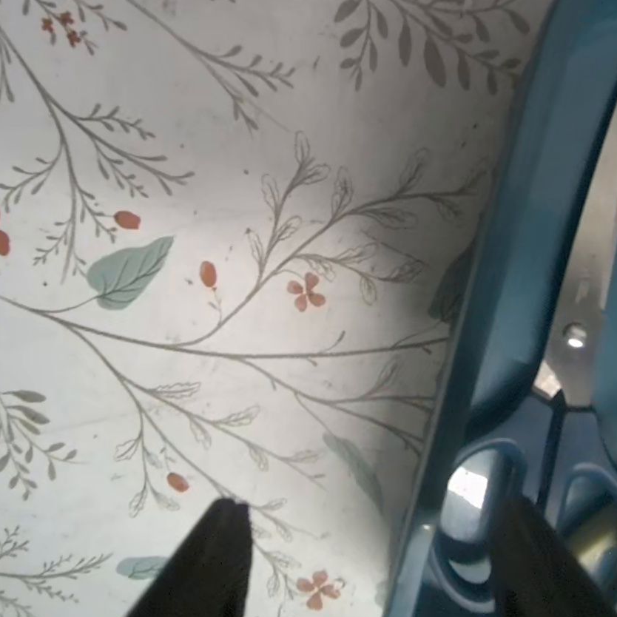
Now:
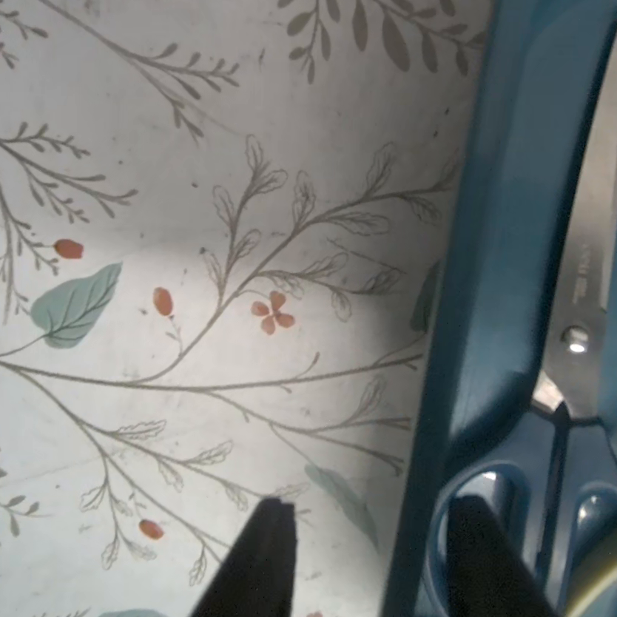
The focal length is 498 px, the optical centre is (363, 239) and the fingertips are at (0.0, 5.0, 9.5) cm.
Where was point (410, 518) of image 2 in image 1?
[426, 488]
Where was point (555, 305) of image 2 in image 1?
[559, 304]
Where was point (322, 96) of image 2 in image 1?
[366, 103]
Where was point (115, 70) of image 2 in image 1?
[184, 64]
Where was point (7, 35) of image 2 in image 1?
[91, 25]
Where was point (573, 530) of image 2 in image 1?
[563, 505]
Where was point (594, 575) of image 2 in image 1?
[580, 547]
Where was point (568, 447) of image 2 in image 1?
[563, 430]
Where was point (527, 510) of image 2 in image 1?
[522, 484]
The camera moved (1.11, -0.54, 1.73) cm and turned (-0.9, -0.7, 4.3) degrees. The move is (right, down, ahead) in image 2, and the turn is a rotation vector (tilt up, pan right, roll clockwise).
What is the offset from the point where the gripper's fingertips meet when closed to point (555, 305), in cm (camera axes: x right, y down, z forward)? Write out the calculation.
In image 1: (559, 304)
Lens distortion: small
Without the rotation = (559, 304) rotated by (0.9, 0.7, -4.3) degrees = (570, 281)
Disparity in y = 281 − 305 = -24 px
Pixels from centre = 281 − 239 = 42 px
Depth = (focal length × move down − pixels from centre × move ahead) / disparity = (498 × (-0.54) − 42 × 1.73) / (-24) = (-268.92 − 72.66) / (-24) = -341.58 / (-24) = 14.2 cm
Right of the camera = (x − centre x) × depth / focal length = (555 − 363) × 14.2 / 498 = 5.5 cm
Down from the camera = (y − centre y) × depth / focal length = (305 − 239) × 14.2 / 498 = 1.9 cm
Offset = (right, down, depth) − fingertips = (5.5, 1.9, 14.2) − (0.0, 5.0, 9.5) = (5.5, -3.1, 4.7) cm
Is that point where the fingertips would close? no
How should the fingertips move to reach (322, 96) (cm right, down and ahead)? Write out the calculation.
In image 1: (366, 103)
Lens distortion: small
Without the rotation = (366, 103) rotated by (0.9, 0.7, -4.3) degrees = (362, 94)
Disparity in x = 362 − 322 = 40 px
Pixels from centre = 362 − 363 = -1 px
Depth = (focal length × move right − pixels from centre × move ahead) / disparity = (498 × 1.11 − (-1) × 1.73) / 40 = (552.78 − (-1.73)) / 40 = 554.51 / 40 = 13.9 cm
Right of the camera ≈ -1.2 cm
Down from the camera ≈ -3.7 cm
Offset = (right, down, depth) − fingertips = (-1.2, -3.7, 13.9) − (0.0, 5.0, 9.5) = (-1.2, -8.7, 4.4) cm
Is that point where the fingertips would close? no
